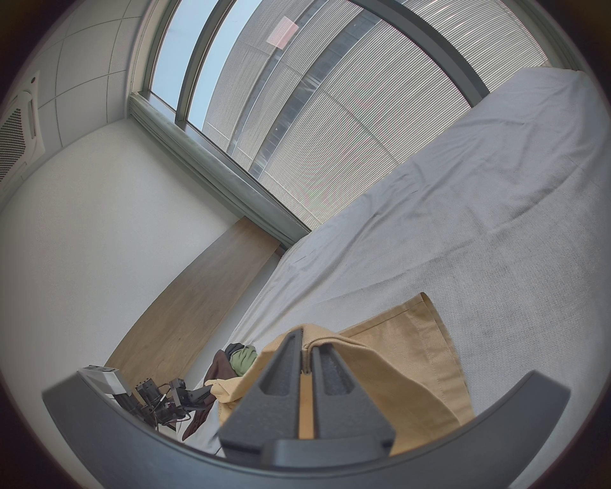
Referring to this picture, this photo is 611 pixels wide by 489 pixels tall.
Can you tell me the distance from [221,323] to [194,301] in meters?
0.212

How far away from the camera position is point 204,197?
4.128ft

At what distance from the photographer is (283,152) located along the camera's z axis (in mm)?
1035

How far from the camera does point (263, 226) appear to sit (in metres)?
1.308

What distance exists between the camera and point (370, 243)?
41.3 centimetres

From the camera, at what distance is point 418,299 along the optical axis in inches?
7.13

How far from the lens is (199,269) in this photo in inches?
37.73

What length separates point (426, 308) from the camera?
0.163m

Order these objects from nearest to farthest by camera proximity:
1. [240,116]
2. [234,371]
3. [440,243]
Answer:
[440,243] → [234,371] → [240,116]

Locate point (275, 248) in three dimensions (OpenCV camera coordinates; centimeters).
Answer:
(-24.0, 3.1, 134.9)

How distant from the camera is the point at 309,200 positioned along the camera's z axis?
3.776ft

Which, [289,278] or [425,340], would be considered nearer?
[425,340]

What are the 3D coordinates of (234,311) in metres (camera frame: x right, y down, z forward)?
(-0.450, 0.426, 0.967)

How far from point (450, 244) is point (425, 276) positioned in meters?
0.066

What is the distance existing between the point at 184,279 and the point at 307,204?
0.971 metres

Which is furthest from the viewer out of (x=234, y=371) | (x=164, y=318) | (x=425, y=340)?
(x=164, y=318)

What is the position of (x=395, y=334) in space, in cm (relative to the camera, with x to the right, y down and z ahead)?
(11.3, 11.1, 17.4)

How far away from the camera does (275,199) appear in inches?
49.93

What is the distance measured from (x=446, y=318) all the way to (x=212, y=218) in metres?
1.439

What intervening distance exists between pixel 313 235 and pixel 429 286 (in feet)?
2.852

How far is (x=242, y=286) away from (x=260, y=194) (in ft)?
2.264

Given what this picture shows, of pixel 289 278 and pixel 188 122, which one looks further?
pixel 188 122
